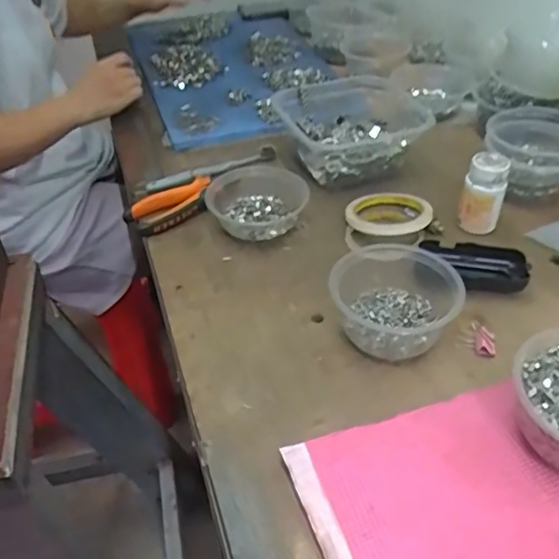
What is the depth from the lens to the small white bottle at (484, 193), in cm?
65.0
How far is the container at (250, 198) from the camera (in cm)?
69.1
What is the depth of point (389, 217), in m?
0.679
